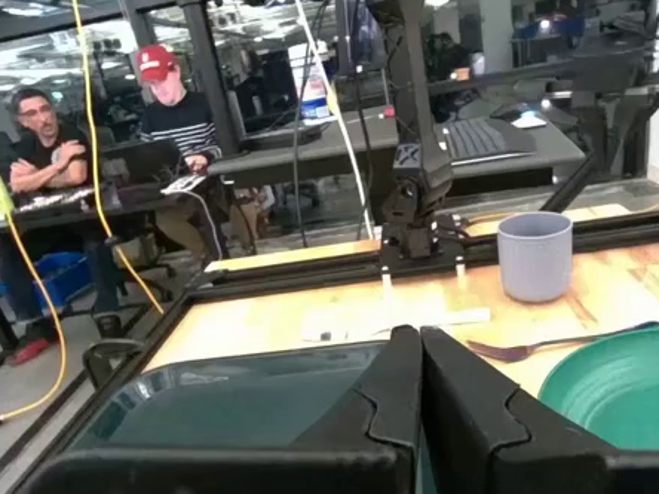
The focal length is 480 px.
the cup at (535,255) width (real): 8.3 centimetres
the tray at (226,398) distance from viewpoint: 51.3 centimetres
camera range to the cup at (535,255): 55.9 centimetres
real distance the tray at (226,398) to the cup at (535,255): 38.2 centimetres
